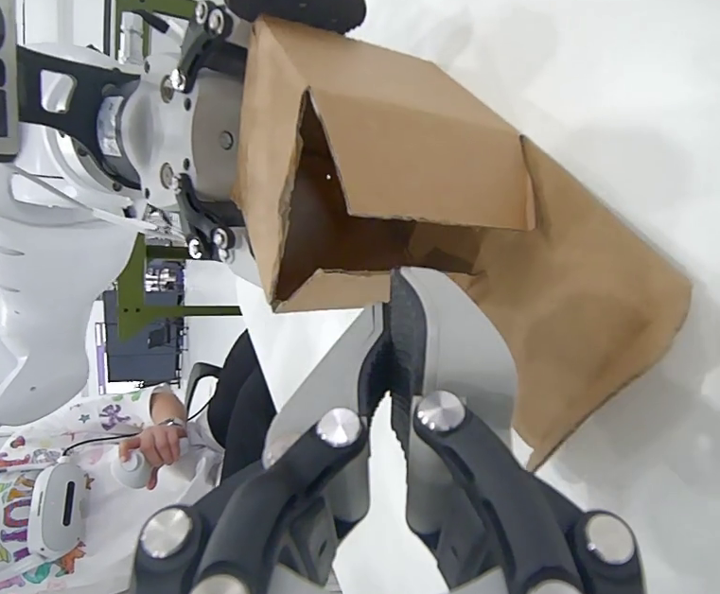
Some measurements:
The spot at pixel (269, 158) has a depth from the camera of 0.16 m.
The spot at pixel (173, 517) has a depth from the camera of 0.07 m.
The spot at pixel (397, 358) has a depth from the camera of 0.11 m.
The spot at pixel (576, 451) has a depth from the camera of 0.14 m.
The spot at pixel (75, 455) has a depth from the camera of 0.89 m.
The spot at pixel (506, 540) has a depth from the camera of 0.06 m.
